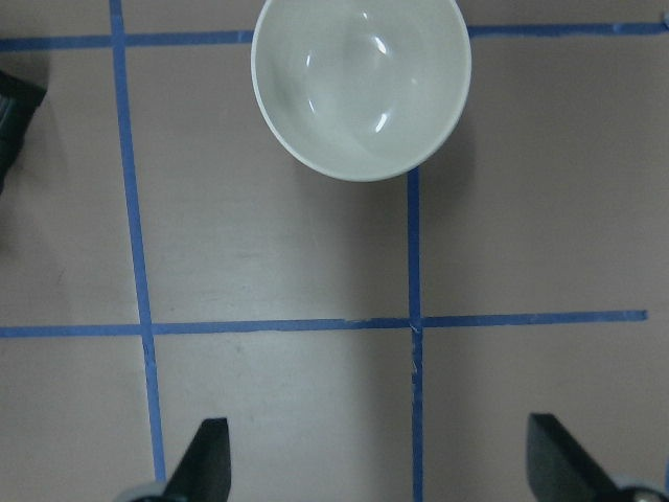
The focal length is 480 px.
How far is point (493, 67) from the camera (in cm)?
40.0
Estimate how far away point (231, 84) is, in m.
0.400
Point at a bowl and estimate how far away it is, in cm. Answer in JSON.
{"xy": [361, 81], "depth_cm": 39.8}
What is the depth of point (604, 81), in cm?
40.0
